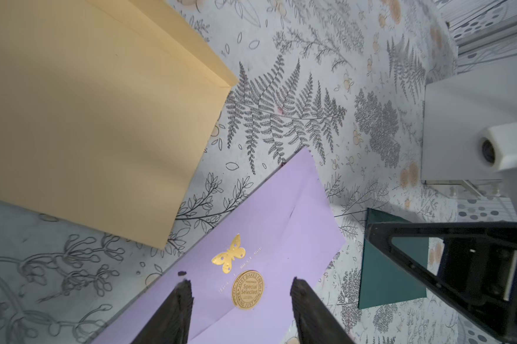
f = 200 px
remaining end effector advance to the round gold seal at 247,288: 3.4 centimetres
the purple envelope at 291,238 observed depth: 17.2 centimetres
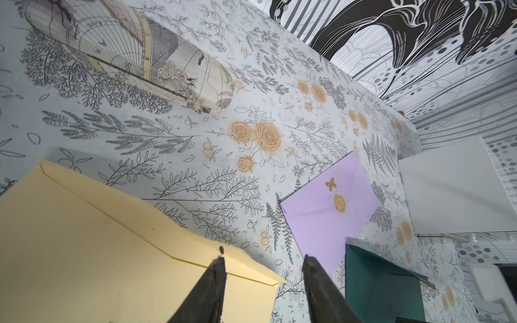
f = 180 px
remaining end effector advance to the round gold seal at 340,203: 16.8 centimetres
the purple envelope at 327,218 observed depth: 26.0 centimetres
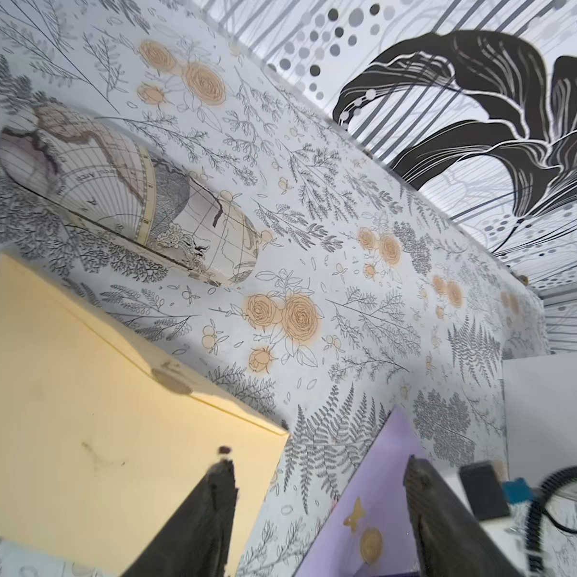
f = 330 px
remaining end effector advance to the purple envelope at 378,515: 12.0 centimetres
